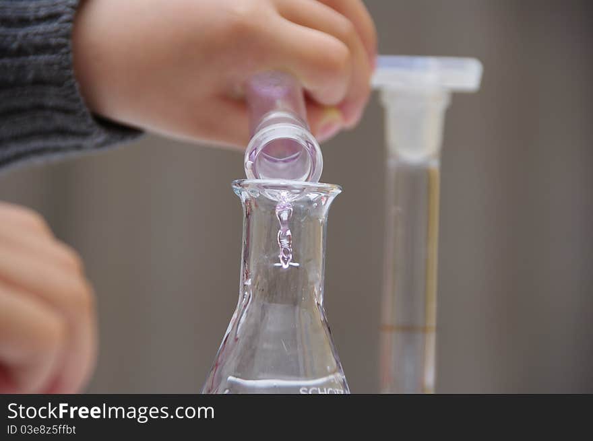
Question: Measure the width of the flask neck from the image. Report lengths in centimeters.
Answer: 2

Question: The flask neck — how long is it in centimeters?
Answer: 3

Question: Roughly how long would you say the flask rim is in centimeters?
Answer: 3

